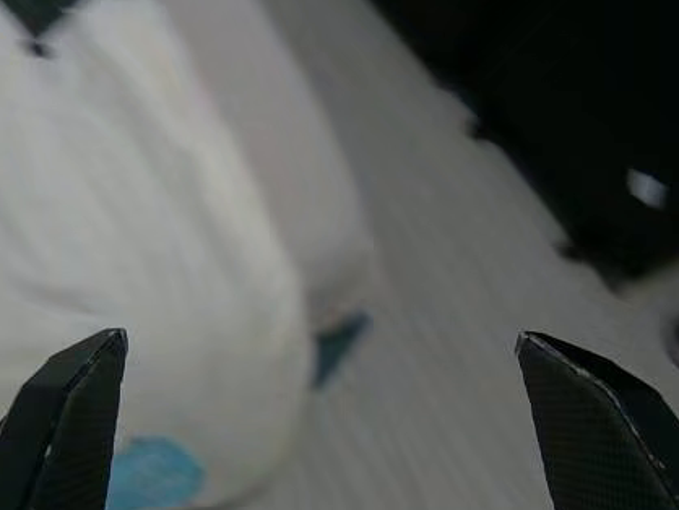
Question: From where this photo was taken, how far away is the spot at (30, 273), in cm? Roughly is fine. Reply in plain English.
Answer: The spot at (30, 273) lies at roughly 37 centimetres from the camera.

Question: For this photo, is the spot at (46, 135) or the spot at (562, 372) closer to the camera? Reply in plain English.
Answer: Of the spot at (46, 135) and the spot at (562, 372), the lower depth value goes to the spot at (562, 372).

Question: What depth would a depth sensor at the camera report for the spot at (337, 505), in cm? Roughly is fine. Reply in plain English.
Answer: Looking through the camera, the spot at (337, 505) is about 81 centimetres away.

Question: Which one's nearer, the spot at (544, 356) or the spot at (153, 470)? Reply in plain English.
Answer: Between the spot at (544, 356) and the spot at (153, 470), the one that comes first in depth is the spot at (544, 356).

